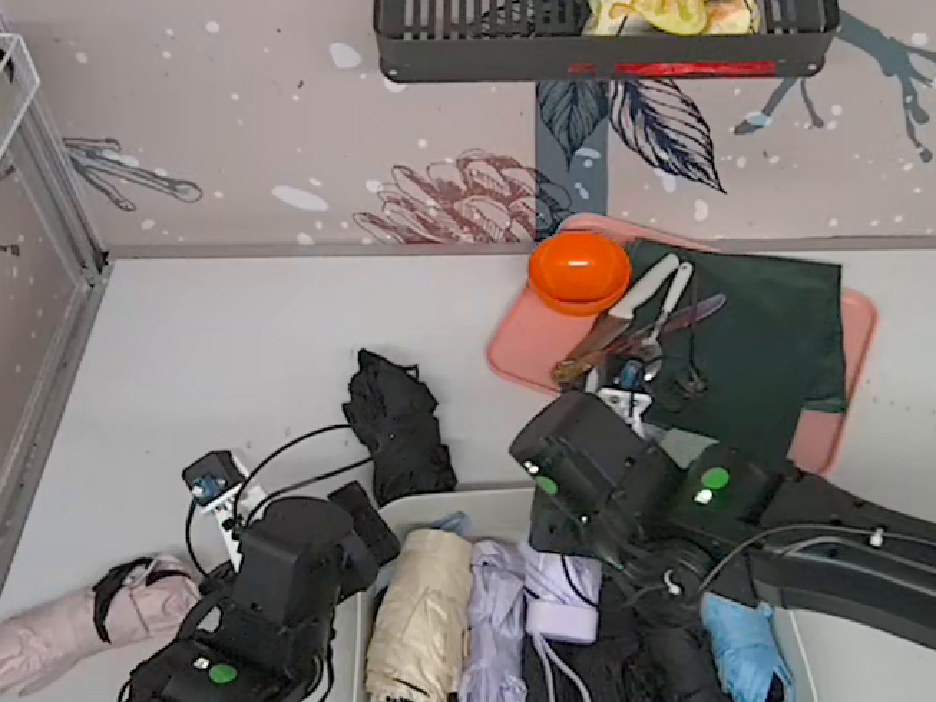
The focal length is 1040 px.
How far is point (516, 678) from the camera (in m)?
0.856
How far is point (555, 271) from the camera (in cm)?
114.0
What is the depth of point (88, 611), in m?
0.887
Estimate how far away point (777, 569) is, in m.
0.546
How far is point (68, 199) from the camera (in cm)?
120.5
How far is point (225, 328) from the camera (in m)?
1.156
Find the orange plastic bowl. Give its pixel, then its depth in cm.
(574, 271), 114.3 cm
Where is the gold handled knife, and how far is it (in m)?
(608, 327), 1.156 m
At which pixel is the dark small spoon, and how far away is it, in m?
(690, 384), 1.080 m
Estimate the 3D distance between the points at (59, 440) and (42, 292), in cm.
24.4
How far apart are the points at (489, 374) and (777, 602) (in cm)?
58.0
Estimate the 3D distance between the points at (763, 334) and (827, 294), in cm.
9.1
